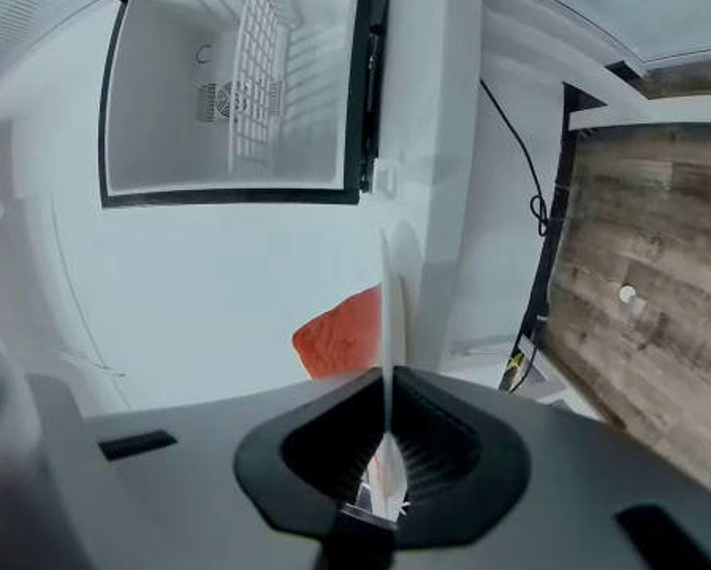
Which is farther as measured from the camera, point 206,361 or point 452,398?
point 206,361

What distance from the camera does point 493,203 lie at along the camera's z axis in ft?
1.952

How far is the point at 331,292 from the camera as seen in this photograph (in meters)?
0.781

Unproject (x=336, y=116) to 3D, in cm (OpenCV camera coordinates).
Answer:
(-5.0, -35.0, 43.2)

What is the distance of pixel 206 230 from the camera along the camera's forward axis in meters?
0.689

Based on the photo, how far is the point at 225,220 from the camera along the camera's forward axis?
676mm

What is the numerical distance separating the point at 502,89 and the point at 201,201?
782mm

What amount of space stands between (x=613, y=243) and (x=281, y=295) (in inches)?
42.77

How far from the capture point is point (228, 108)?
0.413 metres

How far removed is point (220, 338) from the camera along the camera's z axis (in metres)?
0.867

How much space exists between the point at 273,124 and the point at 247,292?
1.728ft

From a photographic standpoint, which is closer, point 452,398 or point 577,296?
point 452,398

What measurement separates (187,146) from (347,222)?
455mm

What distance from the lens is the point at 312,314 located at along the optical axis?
32.16 inches

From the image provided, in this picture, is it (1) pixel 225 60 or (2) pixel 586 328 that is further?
(2) pixel 586 328

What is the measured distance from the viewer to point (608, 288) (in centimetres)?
51.0

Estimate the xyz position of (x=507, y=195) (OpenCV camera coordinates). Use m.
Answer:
(0.446, -0.259, 0.584)
